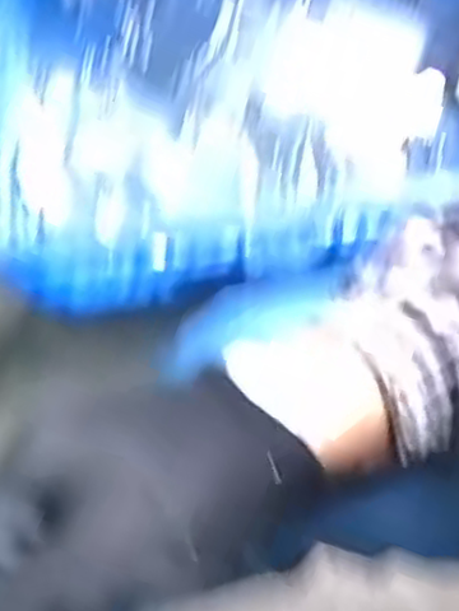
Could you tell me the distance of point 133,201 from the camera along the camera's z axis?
0.78 m

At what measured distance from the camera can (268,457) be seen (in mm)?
299

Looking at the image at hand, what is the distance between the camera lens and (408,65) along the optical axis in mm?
815

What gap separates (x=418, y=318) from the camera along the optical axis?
1.050 ft

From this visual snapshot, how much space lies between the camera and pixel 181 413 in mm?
303

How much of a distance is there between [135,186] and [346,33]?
250mm

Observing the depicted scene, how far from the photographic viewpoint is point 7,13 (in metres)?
0.73

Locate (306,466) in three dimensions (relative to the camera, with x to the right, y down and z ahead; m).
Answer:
(0.027, 0.054, 0.305)

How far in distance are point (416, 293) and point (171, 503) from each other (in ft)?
0.38

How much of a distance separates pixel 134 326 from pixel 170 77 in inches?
9.42

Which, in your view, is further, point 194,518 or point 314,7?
point 314,7

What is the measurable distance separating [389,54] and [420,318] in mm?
557

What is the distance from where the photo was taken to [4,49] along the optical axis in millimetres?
733

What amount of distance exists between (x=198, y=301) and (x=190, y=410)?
46.5cm

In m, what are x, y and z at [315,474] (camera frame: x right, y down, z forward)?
(0.030, 0.057, 0.308)

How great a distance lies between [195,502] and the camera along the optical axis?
0.29 m

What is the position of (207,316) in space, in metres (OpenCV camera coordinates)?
(-0.018, 0.008, 0.764)

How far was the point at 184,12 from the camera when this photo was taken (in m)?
0.81

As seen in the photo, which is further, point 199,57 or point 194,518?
point 199,57

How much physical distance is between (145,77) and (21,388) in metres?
0.31
